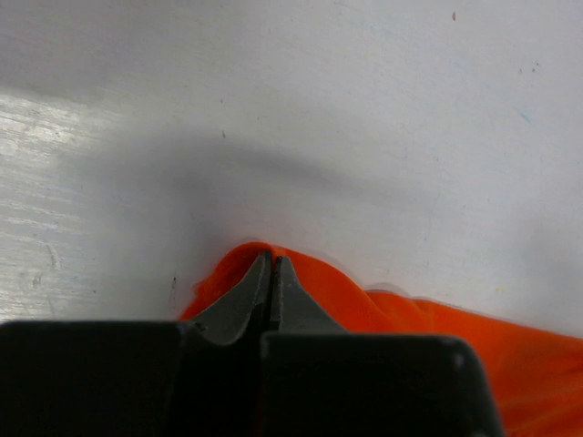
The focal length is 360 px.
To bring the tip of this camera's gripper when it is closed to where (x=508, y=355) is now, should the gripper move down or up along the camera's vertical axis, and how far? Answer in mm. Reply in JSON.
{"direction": "down", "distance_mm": 83}

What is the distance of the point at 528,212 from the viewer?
258 mm

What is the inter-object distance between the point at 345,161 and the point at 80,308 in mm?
134

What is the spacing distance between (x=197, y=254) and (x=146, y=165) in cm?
4.3

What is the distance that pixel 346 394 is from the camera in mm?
30

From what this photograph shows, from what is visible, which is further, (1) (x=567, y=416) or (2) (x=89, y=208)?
(1) (x=567, y=416)

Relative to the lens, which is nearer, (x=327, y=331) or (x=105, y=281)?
(x=327, y=331)

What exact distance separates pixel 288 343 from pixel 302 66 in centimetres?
15.5

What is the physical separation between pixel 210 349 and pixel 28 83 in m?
0.128

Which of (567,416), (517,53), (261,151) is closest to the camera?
(261,151)

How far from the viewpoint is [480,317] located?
246 millimetres

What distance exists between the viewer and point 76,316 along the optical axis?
13.7 centimetres

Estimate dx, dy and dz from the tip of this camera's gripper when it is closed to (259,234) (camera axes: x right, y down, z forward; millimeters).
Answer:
(-8, -11, 16)

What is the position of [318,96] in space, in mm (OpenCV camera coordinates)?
(13, -59, 170)

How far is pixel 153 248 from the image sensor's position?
146 mm

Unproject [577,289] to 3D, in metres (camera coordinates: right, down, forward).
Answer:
(0.248, 0.059, 0.304)

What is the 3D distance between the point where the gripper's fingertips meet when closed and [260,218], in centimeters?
2.6

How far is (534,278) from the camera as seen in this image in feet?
0.893

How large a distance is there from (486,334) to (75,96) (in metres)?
0.279

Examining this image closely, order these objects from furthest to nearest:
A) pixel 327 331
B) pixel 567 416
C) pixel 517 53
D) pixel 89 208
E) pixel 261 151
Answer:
pixel 567 416
pixel 517 53
pixel 261 151
pixel 89 208
pixel 327 331

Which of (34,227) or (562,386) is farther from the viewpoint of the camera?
(562,386)

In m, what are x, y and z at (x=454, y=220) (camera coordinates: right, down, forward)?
(0.103, 0.000, 0.223)

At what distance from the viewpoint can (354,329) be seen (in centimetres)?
18.8

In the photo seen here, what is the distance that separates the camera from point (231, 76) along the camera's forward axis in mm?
150

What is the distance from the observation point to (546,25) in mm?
238

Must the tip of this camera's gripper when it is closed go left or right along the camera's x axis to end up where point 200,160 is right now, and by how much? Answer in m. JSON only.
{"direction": "left", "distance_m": 0.032}

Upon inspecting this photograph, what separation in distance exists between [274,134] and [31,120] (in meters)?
0.092
